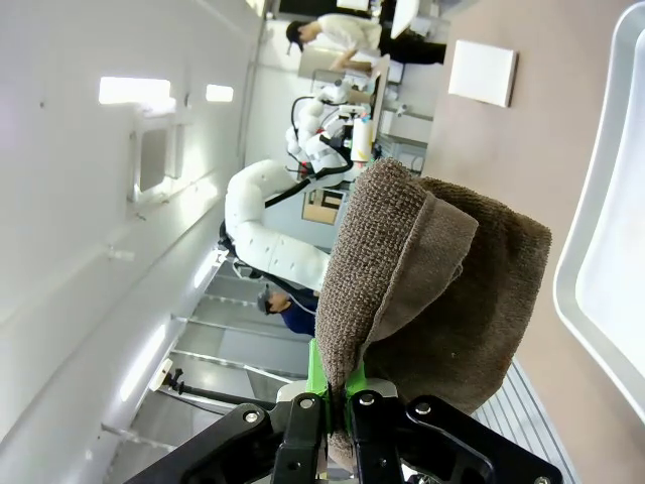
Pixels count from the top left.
Query: The point at (159, 69) is how far from the camera?
1: 3.91 meters
2: 2.54 meters
Result: 2
Query: Which sits in front relative to the camera, the point at (267, 451) or the point at (154, 405)?
1: the point at (267, 451)
2: the point at (154, 405)
Result: 1
Query: Depth-wise, the point at (366, 458) or the point at (143, 362): which comes first?
1: the point at (366, 458)
2: the point at (143, 362)
Result: 1
